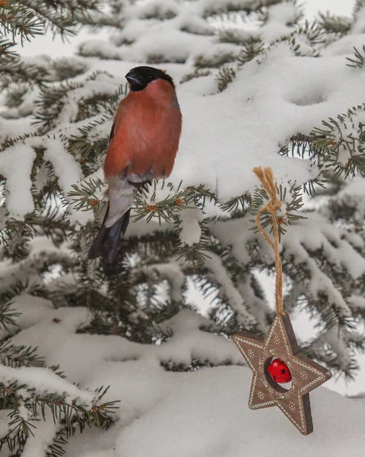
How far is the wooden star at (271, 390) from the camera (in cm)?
340.0
